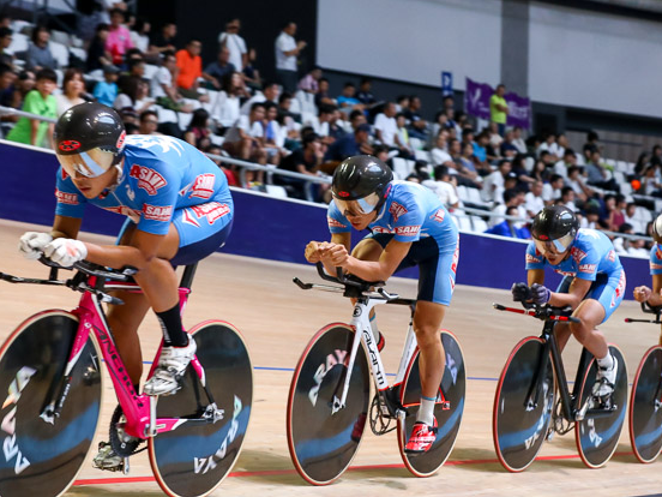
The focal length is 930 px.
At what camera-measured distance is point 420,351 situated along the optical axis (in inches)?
153

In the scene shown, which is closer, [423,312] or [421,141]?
[423,312]

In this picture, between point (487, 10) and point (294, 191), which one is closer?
point (294, 191)

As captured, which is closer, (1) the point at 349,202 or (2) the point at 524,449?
(1) the point at 349,202

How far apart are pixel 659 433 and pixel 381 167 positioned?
270 cm

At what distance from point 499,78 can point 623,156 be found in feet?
13.2

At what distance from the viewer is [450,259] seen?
3.90 metres

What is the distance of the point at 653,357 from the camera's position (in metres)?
5.10

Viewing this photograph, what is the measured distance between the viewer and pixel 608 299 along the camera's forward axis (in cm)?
478

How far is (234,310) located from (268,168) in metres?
2.59

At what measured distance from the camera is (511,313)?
9823mm

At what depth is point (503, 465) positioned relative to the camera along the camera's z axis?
168 inches

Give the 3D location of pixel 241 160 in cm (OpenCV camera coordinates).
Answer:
(-84, -83, 881)

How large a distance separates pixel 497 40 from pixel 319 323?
11.9 metres

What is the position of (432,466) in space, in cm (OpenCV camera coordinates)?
(44, 93, 400)

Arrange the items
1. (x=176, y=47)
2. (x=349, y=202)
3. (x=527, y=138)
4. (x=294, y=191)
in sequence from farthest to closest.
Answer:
(x=527, y=138) → (x=176, y=47) → (x=294, y=191) → (x=349, y=202)

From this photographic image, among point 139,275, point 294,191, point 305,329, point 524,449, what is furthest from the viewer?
point 294,191

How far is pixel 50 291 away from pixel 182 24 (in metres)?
6.92

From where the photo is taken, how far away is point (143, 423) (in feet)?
9.32

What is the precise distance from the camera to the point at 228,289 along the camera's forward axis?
23.6 feet

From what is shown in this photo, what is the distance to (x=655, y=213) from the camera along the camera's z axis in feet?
51.9

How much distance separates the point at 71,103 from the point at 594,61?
1391 centimetres

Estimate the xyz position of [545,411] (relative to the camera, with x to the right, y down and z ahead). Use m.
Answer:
(1.03, 0.79, 4.51)
